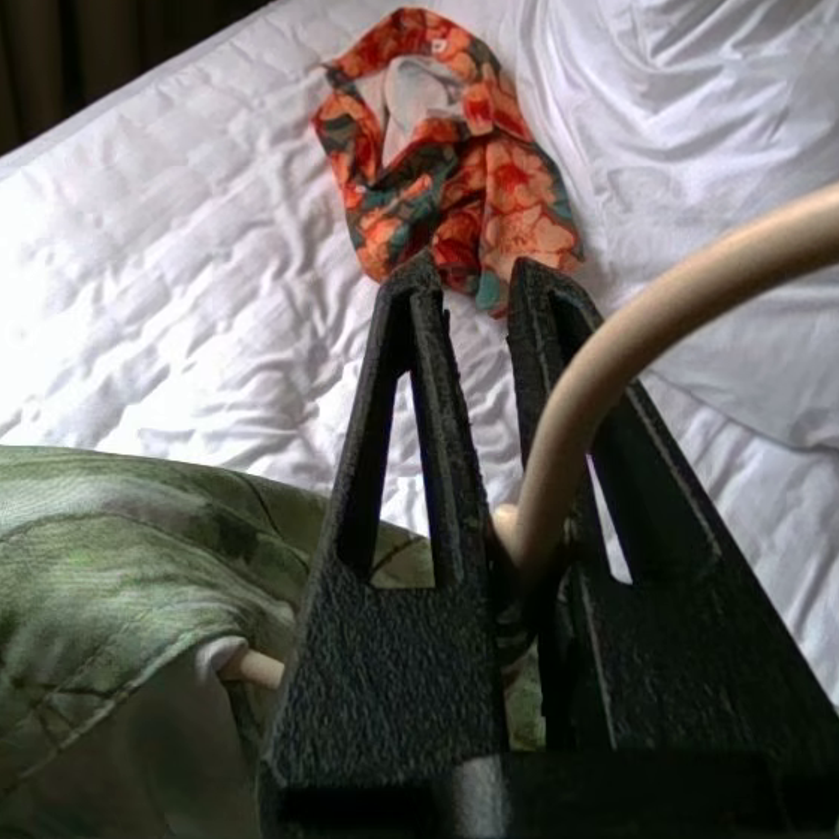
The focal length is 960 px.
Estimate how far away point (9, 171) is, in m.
1.059
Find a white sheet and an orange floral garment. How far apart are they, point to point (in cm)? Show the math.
White sheet: at (108, 301), depth ≈ 98.1 cm
Orange floral garment: at (467, 199), depth ≈ 102.5 cm
Offset across the image ≈ 38.5 cm
Depth offset = 102.5 - 98.1 = 4.4 cm
Straight-line distance = √(offset across the image² + depth offset²) = √(38.5² + 4.4²) = 38.8 cm
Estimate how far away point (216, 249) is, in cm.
104.6
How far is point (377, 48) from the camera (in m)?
1.218
